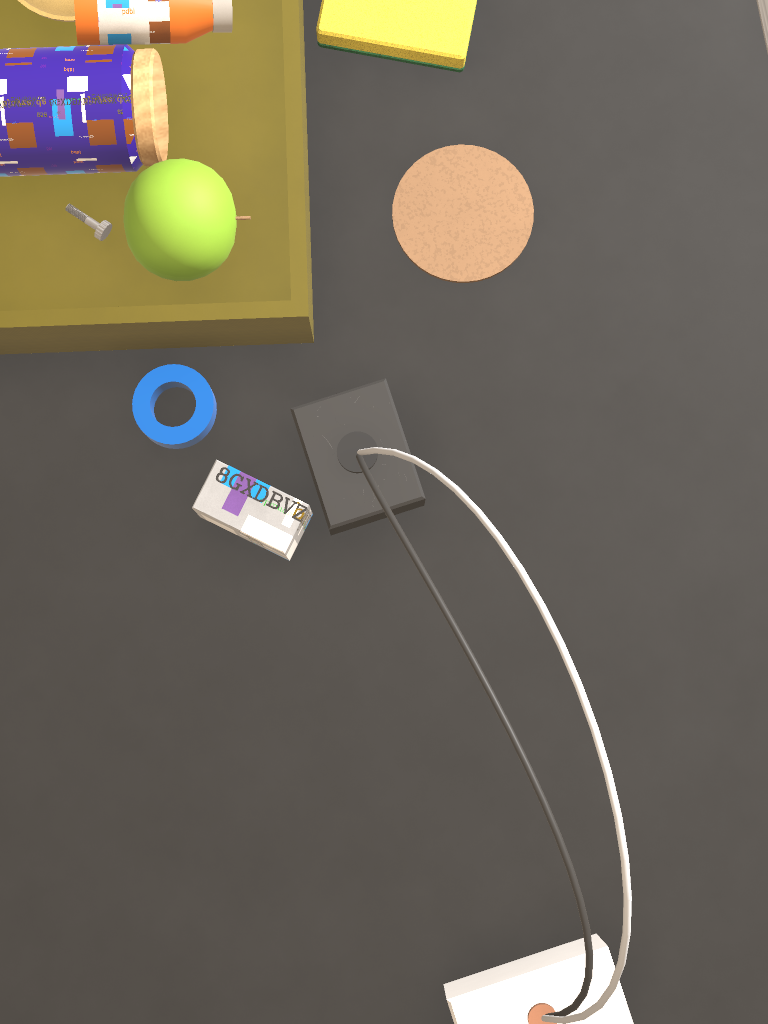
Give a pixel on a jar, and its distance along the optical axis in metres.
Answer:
(81,110), 1.041 metres

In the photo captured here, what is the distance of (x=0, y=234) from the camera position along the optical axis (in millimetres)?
1115

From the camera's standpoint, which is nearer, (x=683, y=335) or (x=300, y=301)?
(x=300, y=301)

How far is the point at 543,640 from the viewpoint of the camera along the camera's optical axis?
1.080 m

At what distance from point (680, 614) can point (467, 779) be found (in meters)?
0.186

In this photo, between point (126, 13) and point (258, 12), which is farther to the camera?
point (258, 12)

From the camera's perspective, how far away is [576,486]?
3.589 ft

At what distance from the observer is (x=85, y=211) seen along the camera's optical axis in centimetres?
111.7

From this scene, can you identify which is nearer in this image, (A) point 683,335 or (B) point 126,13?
(B) point 126,13

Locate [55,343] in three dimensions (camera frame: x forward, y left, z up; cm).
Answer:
(108.1, 22.7, 11.7)

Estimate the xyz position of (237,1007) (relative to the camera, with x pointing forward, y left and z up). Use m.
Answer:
(1.050, 0.098, -0.333)

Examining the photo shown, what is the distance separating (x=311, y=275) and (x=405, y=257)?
6.9 centimetres

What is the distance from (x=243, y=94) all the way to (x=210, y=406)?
23.3cm

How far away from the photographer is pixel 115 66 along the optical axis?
1.043m

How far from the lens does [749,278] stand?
43.80 inches

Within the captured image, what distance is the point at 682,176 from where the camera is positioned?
1122 mm

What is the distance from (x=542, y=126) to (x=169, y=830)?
0.563m

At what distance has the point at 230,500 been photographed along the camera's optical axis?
1.040 m
